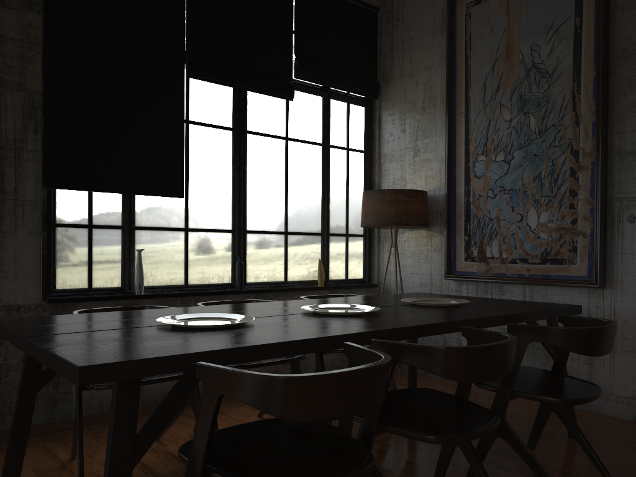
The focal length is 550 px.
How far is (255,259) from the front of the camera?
5.80m

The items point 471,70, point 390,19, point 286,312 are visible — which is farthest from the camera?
point 390,19

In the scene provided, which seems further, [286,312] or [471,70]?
[471,70]

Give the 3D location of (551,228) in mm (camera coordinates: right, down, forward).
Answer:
(2152, -253, 5080)

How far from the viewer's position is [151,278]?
5.07 metres

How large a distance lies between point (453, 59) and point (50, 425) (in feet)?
17.3

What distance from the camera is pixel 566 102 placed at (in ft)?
16.3

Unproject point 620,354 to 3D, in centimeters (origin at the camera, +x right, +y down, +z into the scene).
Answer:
(257, 83, 467)

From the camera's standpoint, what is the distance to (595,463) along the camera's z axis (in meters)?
3.51

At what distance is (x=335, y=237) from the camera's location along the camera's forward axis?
21.4ft

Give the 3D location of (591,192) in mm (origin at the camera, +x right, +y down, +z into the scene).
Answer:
(2387, -553, 4802)

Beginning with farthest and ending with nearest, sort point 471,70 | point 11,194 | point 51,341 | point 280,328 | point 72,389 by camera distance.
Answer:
point 471,70 > point 72,389 > point 11,194 > point 280,328 > point 51,341

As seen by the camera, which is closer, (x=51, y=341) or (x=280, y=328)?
(x=51, y=341)

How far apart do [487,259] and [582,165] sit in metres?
1.27

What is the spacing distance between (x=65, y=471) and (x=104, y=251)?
1945 millimetres

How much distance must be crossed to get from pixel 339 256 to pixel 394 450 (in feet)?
9.93

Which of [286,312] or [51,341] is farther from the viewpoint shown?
[286,312]

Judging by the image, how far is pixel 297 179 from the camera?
6139 mm

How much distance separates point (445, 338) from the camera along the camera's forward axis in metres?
6.08

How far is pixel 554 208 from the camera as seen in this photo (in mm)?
5057

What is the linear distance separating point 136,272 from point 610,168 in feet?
13.9

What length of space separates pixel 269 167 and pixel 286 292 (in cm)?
135

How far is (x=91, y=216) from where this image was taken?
471cm
